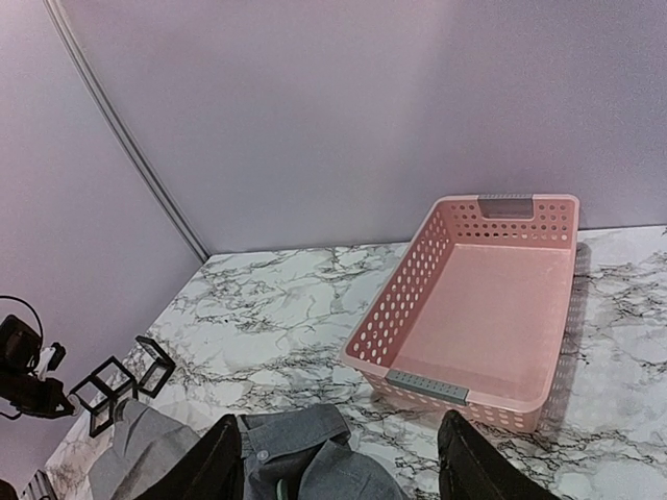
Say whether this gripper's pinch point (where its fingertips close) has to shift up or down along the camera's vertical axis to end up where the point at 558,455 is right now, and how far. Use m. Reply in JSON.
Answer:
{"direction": "down", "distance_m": 0.135}

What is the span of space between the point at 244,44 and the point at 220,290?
1.666ft

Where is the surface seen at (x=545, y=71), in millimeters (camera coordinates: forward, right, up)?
(331, 247, 208)

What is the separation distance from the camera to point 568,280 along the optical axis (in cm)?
29.2

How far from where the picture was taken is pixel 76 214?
26.08 inches

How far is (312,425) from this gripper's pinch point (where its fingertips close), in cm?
28.8

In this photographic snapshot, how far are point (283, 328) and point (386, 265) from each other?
0.640 feet

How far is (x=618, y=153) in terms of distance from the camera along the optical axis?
34.2cm

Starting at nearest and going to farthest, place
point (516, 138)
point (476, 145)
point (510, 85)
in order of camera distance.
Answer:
point (510, 85) → point (516, 138) → point (476, 145)

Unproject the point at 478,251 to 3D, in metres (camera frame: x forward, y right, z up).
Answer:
(0.498, 0.213, -0.005)

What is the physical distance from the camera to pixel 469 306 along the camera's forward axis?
1.411ft

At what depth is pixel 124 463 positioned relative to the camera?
1.156 ft

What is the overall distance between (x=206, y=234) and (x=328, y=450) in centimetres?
70.1

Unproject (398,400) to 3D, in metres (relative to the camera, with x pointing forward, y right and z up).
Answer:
(0.371, 0.071, -0.171)

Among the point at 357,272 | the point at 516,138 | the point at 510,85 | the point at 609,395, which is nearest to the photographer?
the point at 609,395

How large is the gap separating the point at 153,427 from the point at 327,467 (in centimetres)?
24.5

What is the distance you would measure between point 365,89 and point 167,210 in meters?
0.649

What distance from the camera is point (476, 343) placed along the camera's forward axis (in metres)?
0.383

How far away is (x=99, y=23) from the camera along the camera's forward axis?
0.548m

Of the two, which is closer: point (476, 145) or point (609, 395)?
point (609, 395)

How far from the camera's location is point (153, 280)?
83.1 centimetres

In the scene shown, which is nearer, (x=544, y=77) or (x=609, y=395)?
(x=609, y=395)

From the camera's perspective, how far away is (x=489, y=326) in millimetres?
391

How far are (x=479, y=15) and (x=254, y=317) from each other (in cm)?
58.1

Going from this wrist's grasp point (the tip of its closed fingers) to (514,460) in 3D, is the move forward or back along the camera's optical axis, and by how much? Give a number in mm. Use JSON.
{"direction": "forward", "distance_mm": 165}

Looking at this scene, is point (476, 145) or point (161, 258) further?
point (161, 258)

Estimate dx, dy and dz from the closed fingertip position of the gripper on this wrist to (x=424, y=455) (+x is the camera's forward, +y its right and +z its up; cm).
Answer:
(21.2, 8.8, -15.3)
